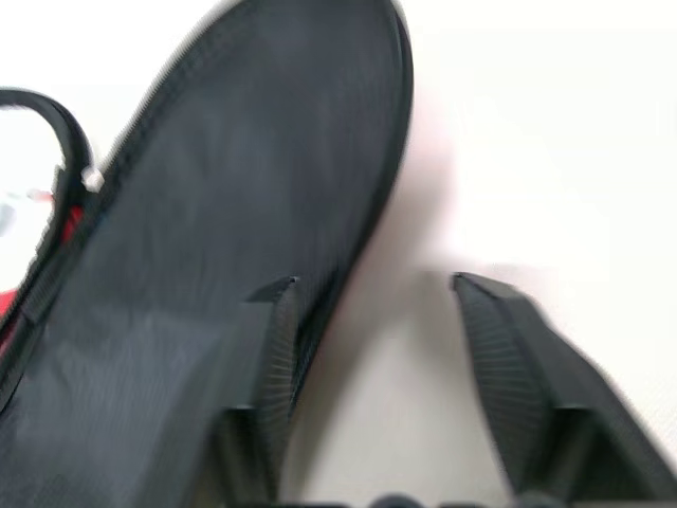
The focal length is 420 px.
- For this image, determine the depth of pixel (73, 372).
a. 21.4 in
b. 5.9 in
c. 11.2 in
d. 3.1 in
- b. 5.9 in
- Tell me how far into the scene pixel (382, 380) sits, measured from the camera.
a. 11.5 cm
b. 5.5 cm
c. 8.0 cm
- a. 11.5 cm
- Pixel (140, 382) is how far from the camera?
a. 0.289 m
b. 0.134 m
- b. 0.134 m
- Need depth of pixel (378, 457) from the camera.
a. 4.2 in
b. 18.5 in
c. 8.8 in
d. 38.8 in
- a. 4.2 in
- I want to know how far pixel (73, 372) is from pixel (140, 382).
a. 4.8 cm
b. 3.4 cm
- b. 3.4 cm
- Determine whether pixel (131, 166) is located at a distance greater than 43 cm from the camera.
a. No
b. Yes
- a. No
